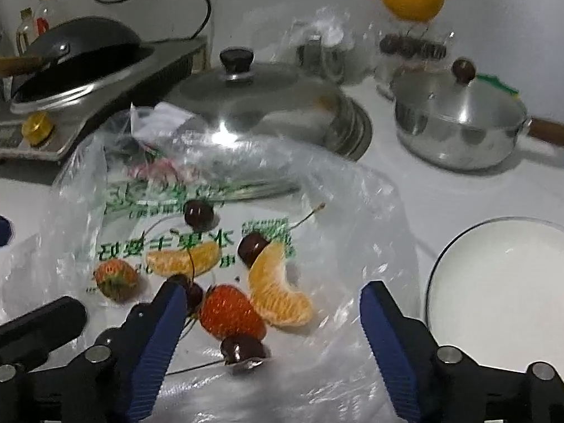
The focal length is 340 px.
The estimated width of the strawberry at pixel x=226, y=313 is 35 mm.
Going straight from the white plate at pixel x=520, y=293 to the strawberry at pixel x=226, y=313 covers 210 mm.
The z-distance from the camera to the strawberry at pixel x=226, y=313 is 197 mm.
